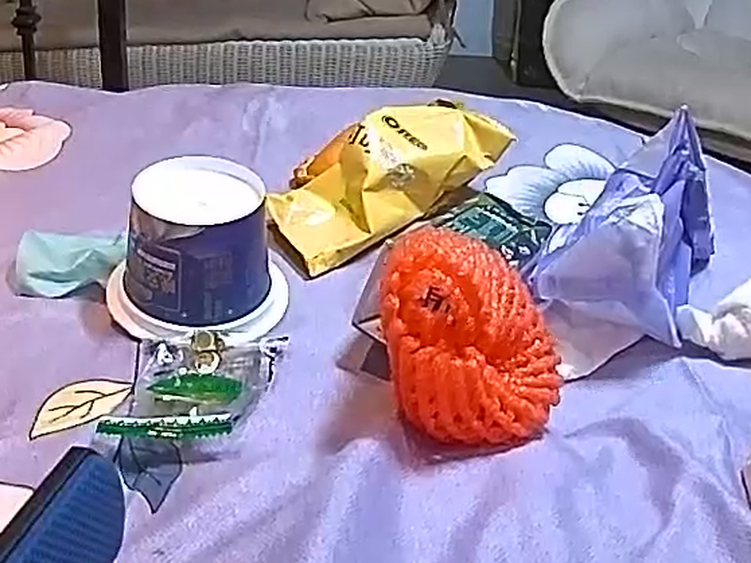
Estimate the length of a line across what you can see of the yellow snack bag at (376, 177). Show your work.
Physical size ≈ 13.2 cm
Edges: (286, 238), (474, 112)
Size in the image = √((474 - 286)² + (238 - 112)²) = 226 px
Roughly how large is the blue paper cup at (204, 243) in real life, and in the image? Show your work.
Physical size ≈ 6.4 cm
Edges: (128, 243), (267, 243)
Size in the image = 267 - 128 = 139 px
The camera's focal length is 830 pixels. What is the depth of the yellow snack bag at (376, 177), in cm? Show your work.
Distance from the camera = focal length × physical size / size in the image = 830 × 13.2 / 226 = 48.5 cm
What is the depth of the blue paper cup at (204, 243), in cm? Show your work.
Distance from the camera = focal length × physical size / size in the image = 830 × 6.4 / 139 = 38.2 cm
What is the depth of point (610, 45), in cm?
144.1
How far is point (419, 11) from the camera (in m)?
1.550
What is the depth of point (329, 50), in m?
1.457
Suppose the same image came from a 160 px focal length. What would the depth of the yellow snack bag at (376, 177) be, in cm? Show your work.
Distance from the camera = focal length × physical size / size in the image = 160 × 13.2 / 226 = 9.3 cm
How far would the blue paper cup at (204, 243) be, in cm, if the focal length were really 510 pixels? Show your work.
Distance from the camera = focal length × physical size / size in the image = 510 × 6.4 / 139 = 23.5 cm
